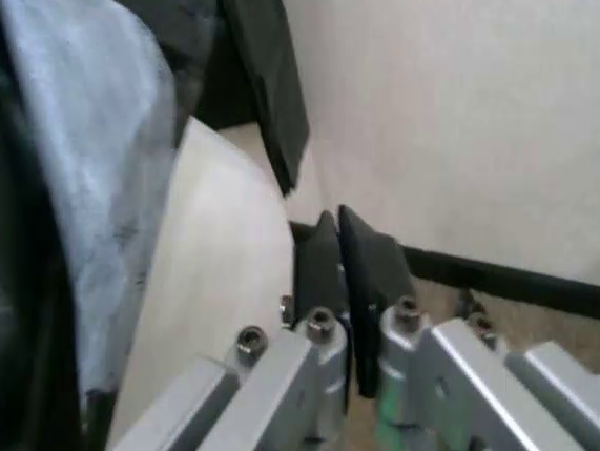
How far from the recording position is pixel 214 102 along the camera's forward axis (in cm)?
44.8

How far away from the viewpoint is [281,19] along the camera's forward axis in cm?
35.0

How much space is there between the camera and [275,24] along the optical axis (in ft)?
1.12

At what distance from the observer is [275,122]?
1.170 ft

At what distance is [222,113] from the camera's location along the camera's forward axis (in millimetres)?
463

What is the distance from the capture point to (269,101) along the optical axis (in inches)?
13.39

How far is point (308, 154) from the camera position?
0.49 meters
